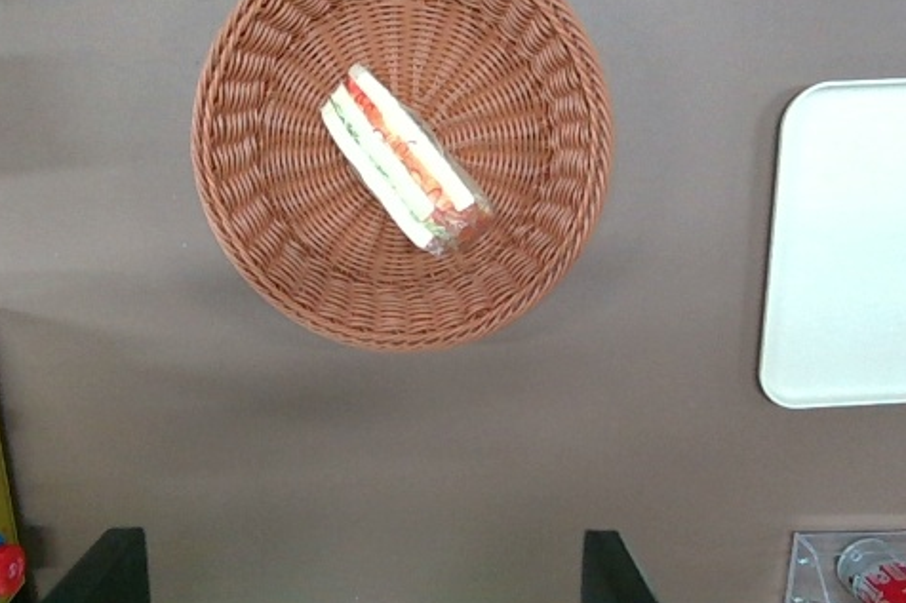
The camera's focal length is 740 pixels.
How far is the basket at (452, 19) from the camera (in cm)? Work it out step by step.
True size ≈ 29.1 cm
Opposite edges: (193, 136), (611, 136)
Size in the image = 611 − 193 = 418 px
Depth = focal length × true size / size in the image = 740 × 29.1 / 418 = 51.5 cm
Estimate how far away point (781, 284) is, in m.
0.60
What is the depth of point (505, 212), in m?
0.57
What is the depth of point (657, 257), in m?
0.59
